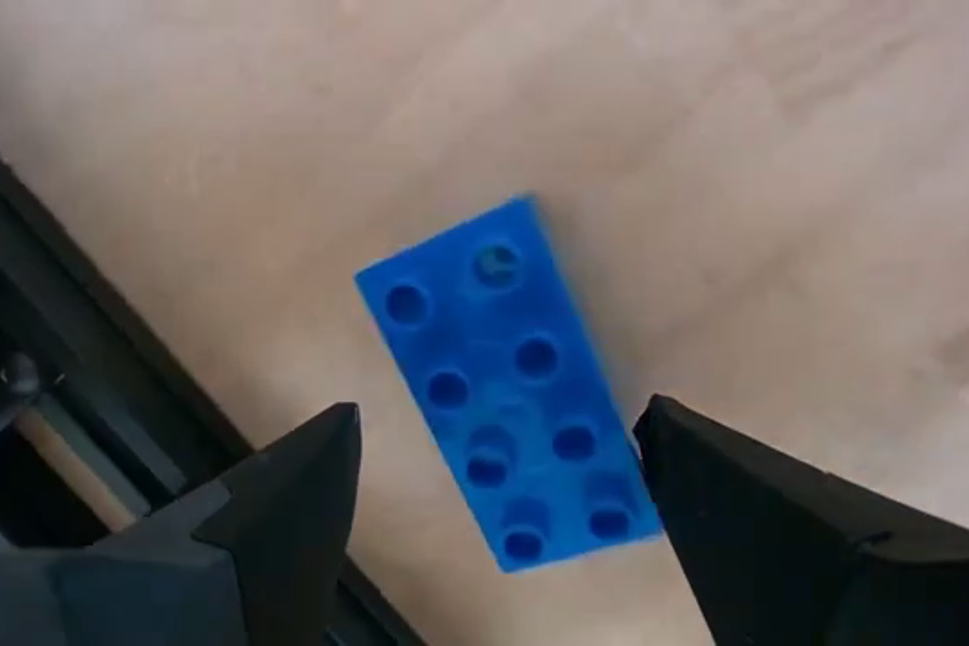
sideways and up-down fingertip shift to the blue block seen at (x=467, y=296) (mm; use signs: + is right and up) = -6, +27
